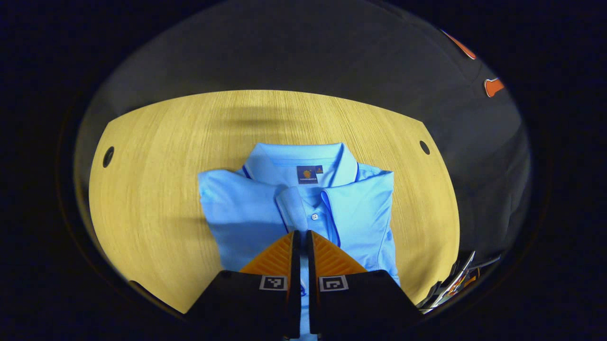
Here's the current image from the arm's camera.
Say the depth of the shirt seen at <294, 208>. Measured from the camera, the shirt seen at <294, 208> is 6.3 inches away.
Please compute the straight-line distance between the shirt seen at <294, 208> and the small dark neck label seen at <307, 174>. From the shirt seen at <294, 208> to the small dark neck label seen at <307, 174> it is 2.2 inches.
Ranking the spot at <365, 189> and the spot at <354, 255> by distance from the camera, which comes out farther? Out of the spot at <365, 189> and the spot at <354, 255>, the one further from the camera is the spot at <365, 189>.
